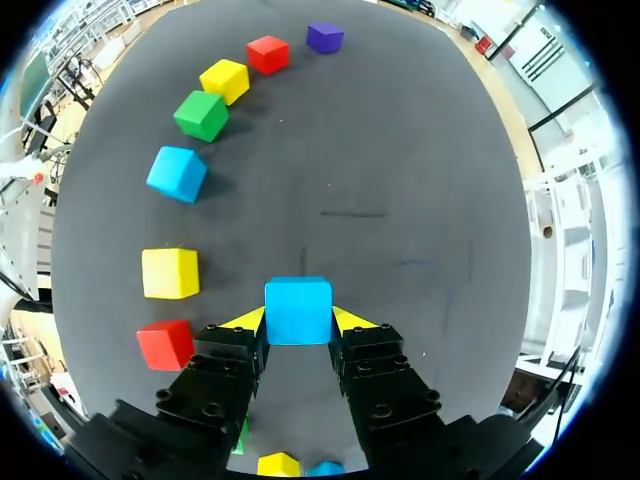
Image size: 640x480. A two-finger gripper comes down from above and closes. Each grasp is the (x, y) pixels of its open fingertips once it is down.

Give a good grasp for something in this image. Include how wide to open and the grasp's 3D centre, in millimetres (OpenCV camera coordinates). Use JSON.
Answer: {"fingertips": [[151, 163], [229, 175]], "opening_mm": 78, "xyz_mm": [-92, -50, 137]}

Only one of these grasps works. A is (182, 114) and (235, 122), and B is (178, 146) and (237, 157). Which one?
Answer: A

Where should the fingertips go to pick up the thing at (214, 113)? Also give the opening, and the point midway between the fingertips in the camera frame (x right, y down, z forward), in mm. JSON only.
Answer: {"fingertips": [[167, 136], [246, 107]], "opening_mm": 74, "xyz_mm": [-85, -94, 144]}

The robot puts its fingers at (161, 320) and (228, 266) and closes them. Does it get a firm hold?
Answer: No

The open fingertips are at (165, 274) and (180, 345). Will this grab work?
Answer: No

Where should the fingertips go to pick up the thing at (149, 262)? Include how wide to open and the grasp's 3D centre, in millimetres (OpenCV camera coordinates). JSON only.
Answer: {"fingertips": [[149, 299], [213, 244]], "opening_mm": 72, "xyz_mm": [-90, 29, 126]}

